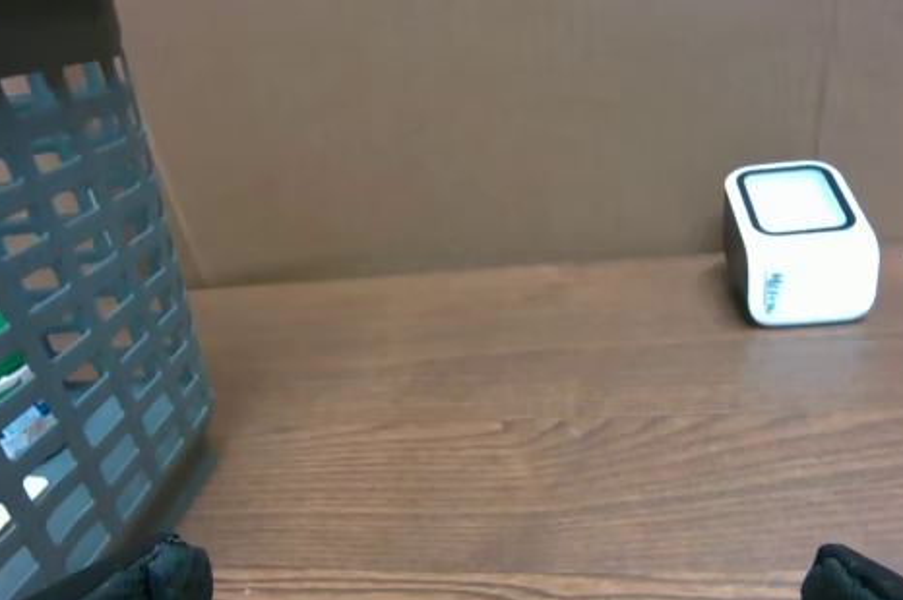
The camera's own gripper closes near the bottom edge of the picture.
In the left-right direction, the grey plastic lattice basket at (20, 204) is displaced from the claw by 18.6 cm left.
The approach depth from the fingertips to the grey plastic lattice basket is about 17.3 cm.
